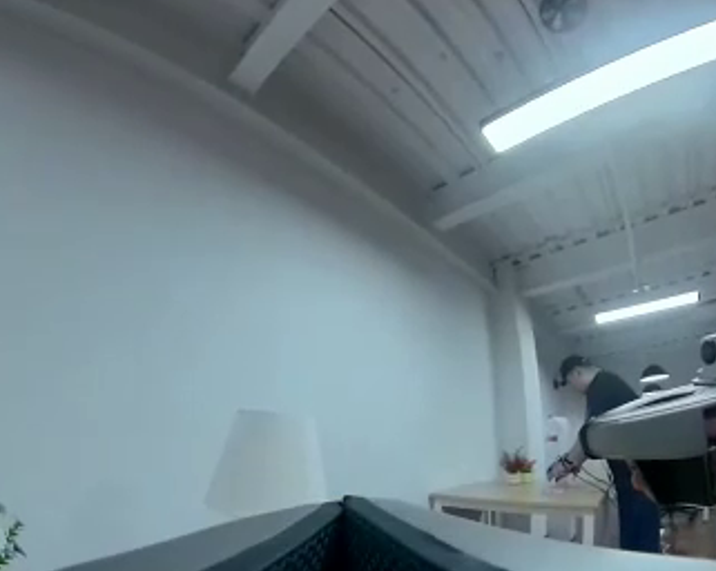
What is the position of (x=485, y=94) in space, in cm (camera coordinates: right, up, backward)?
(61.0, 92.9, -147.7)

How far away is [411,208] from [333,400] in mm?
1172

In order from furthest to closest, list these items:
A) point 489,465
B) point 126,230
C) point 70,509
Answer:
point 489,465
point 126,230
point 70,509

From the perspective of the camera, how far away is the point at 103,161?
3.160ft

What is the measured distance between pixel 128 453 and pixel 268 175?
1.179 metres

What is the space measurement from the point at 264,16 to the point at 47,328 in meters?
1.412

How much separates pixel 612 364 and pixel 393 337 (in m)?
3.799

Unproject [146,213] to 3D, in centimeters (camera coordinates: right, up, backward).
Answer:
(-71.6, 25.9, -102.1)

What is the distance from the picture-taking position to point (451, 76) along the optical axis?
55.59 inches

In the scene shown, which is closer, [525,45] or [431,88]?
[525,45]

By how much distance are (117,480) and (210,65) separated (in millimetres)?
1522

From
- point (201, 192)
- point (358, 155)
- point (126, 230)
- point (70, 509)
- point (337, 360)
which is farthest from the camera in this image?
point (358, 155)

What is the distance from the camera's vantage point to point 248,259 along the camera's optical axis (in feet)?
4.038

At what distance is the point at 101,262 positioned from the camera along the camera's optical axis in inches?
35.18

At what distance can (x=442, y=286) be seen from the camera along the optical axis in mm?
2136

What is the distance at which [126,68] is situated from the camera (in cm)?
104.2

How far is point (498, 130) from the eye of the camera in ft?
3.716

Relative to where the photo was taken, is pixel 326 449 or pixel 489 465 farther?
pixel 489 465

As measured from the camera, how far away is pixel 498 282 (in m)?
2.677

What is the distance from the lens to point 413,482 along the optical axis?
1.476m

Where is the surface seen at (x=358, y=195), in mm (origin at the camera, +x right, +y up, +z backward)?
(1, 476, -1743)

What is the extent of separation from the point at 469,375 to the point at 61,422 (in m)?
2.111

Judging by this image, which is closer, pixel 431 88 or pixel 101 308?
pixel 101 308
